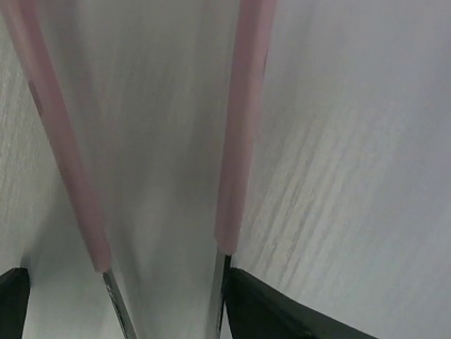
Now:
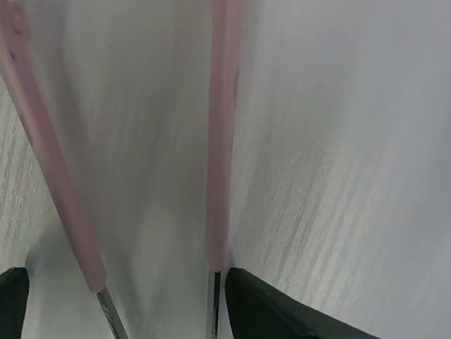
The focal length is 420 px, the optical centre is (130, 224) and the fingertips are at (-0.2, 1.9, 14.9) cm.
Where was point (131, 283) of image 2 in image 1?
[133, 260]
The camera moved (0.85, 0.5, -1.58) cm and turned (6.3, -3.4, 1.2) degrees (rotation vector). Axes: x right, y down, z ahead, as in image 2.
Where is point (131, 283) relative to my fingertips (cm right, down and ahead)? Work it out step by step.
Same point in image 1: (133, 260)
Lens distortion: small
Corrected for the turn = (133, 260) rotated by (-6.3, 3.4, -1.2) degrees = (159, 307)
Shift in x = 159 - 131 = 28 px
Pixels from centre = 159 - 130 = 29 px
Depth = (focal length * move right - pixels from centre * move ahead) / shift = (420 * 0.85 - 29 * (-1.58)) / 28 = (357 - (-45.82)) / 28 = 402.82 / 28 = 14.4 cm
Right of the camera = (x - centre x) * depth / focal length = (131 - 130) * 14.4 / 420 = 0.0 cm
Down from the camera = (y - centre y) * depth / focal length = (283 - 224) * 14.4 / 420 = 2.0 cm
From the fingertips = (right, down, depth) - fingertips = (0.0, 2.0, 14.4) - (-0.2, 1.9, 14.9) = (0.2, 0.1, -0.5) cm
Would the fingertips close on that exact spot? yes
